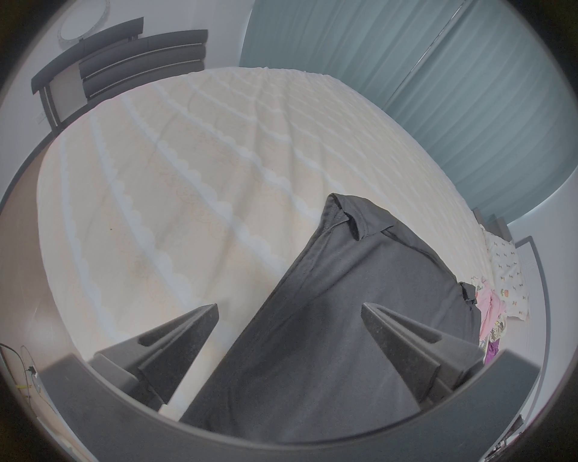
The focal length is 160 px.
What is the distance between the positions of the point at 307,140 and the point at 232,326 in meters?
0.295

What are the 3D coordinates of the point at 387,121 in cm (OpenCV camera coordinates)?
(53.0, -58.6, 63.9)

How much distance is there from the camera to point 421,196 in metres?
0.345

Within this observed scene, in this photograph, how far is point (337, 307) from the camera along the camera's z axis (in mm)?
145

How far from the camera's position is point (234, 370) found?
0.096 m

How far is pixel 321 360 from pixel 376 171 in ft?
1.129

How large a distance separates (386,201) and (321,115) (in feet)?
0.880

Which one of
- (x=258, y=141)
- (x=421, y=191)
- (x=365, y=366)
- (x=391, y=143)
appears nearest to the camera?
(x=365, y=366)

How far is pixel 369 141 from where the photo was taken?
0.365 metres

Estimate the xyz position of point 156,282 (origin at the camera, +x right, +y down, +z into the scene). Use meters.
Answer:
(-0.113, 0.044, 0.105)

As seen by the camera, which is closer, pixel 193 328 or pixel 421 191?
pixel 193 328

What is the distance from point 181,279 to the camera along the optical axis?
114 millimetres

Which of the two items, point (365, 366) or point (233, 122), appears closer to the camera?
point (365, 366)

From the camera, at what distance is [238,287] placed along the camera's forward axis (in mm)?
129

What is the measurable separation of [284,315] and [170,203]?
0.511 ft

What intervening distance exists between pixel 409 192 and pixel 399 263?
0.764 feet

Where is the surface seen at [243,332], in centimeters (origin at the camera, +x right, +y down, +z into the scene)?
(-3.7, 8.4, 11.3)

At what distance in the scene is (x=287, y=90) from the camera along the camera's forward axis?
35.9 cm

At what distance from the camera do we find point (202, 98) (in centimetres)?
22.5

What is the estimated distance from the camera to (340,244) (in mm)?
179

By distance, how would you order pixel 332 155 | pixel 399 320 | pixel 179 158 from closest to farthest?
1. pixel 399 320
2. pixel 179 158
3. pixel 332 155

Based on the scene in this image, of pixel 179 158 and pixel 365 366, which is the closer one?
pixel 365 366

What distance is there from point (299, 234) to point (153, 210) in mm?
155
